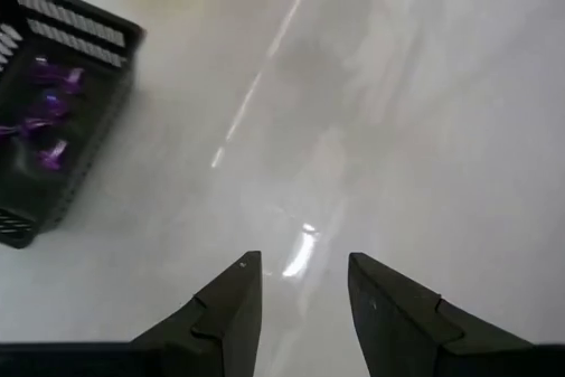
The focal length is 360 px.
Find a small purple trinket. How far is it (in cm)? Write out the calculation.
Position in the image: (48, 73)
Edges: (33, 67), (81, 82)
Apparent span = sqrt((81 - 33)^2 + (82 - 67)^2) = 50 px
Actual span: about 3.6 cm
Depth = focal length * actual span / apparent span = 360 * 3.6 / 50 = 25.9 cm
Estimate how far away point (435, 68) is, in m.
0.323
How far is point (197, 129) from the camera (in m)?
0.282
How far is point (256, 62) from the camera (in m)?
0.300
